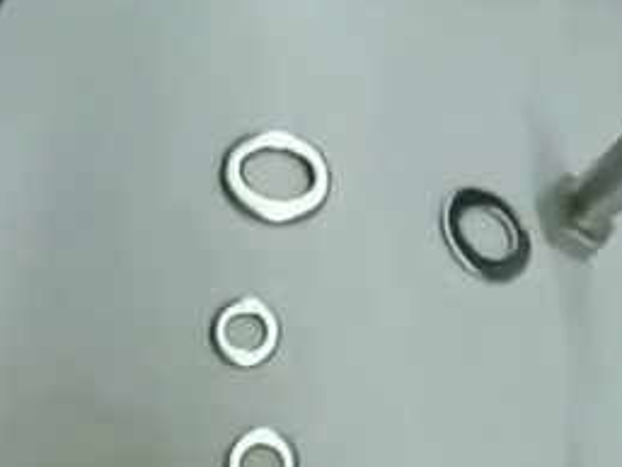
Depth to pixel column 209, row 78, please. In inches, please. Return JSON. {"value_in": 7.2}
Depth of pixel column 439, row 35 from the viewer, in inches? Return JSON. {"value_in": 9.0}
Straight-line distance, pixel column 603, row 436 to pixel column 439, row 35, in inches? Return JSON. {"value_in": 7.2}
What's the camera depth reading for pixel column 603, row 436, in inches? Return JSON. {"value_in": 5.8}
